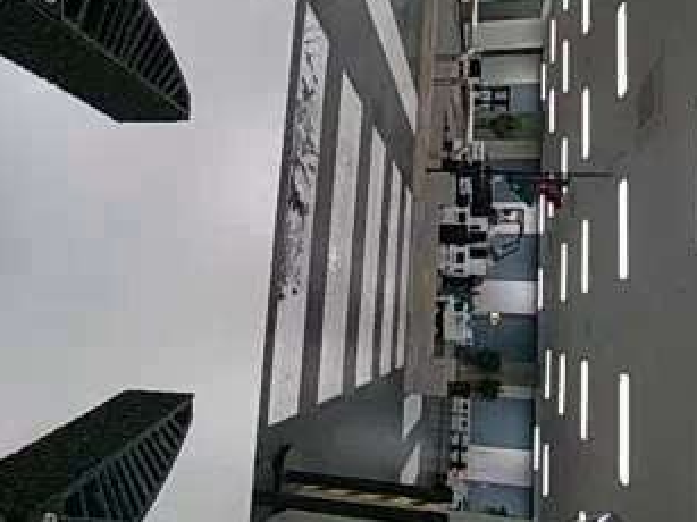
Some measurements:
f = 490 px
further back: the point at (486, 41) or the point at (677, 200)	The point at (486, 41)
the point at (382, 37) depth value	14.7 feet
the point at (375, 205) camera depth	14.9 feet
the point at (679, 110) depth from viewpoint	14.3 feet
